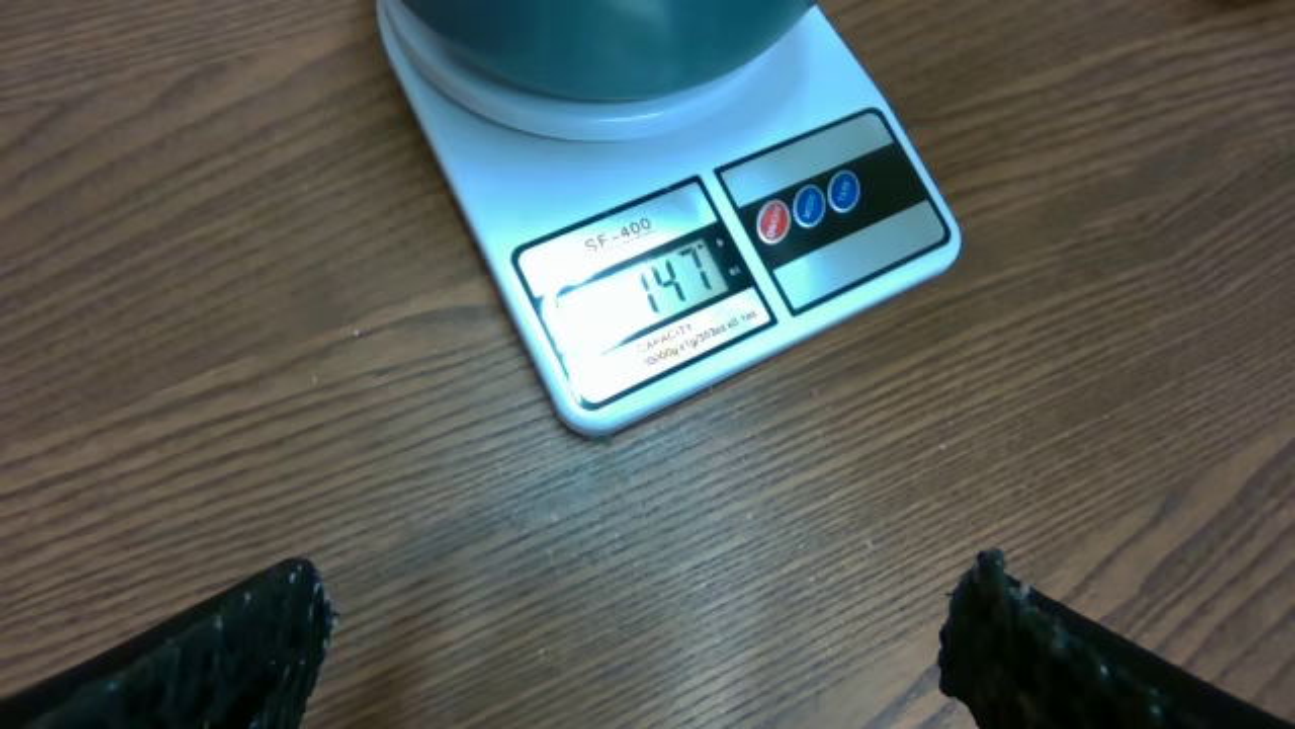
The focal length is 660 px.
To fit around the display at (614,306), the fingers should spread 21 millimetres.
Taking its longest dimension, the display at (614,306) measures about 55 millimetres.
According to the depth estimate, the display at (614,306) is 203 millimetres from the camera.
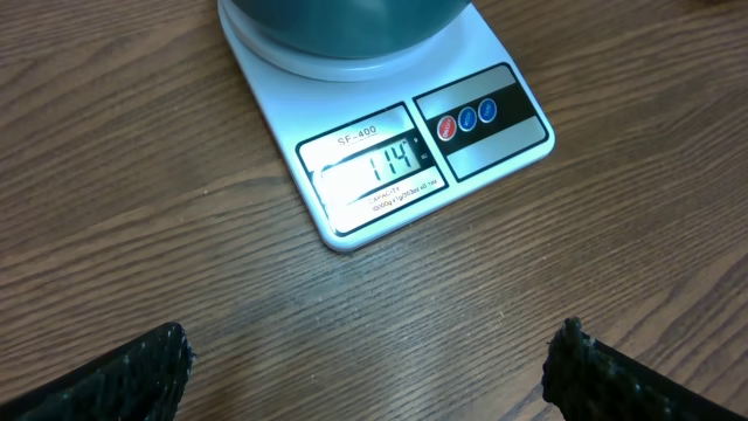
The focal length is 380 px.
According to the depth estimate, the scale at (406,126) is 214 millimetres from the camera.
